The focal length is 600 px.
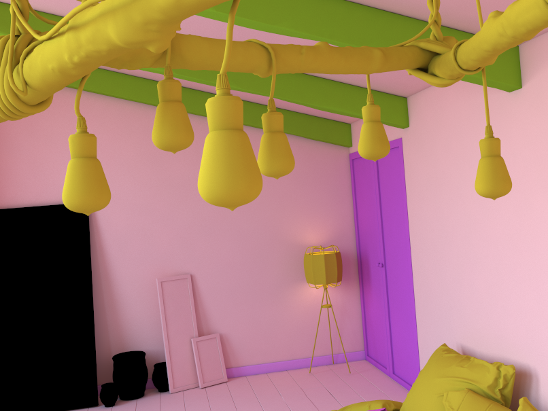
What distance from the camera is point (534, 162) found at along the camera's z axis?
3.82m

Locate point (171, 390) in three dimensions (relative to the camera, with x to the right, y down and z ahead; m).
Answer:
(-1.14, 2.06, 6.77)

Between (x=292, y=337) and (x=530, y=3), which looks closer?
(x=530, y=3)

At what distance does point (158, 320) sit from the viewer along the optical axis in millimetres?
7071

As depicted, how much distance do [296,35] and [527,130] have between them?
162 centimetres

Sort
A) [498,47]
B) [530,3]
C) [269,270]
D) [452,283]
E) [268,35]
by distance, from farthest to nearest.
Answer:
[269,270]
[452,283]
[268,35]
[498,47]
[530,3]

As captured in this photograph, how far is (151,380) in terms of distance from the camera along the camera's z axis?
7028 millimetres

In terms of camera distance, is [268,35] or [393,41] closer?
[393,41]

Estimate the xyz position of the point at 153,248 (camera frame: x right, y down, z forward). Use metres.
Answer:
(-1.40, 0.51, 7.07)

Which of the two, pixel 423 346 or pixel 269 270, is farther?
pixel 269 270

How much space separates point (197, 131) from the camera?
7174 mm

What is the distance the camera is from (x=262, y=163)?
1.57 meters

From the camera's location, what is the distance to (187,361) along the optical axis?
6921 mm

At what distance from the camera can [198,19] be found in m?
4.55

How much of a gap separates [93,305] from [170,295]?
84 cm

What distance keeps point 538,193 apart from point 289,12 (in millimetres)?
1938

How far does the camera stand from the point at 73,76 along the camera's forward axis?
124 cm

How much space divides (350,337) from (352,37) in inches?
184

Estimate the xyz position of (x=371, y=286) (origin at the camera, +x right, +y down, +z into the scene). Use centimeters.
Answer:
(116, 96, 714)

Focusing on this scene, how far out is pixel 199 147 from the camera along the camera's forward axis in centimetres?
718

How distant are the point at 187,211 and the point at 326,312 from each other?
210 centimetres

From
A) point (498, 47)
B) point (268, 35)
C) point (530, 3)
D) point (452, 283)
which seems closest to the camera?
point (530, 3)

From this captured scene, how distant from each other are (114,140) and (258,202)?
1.83m
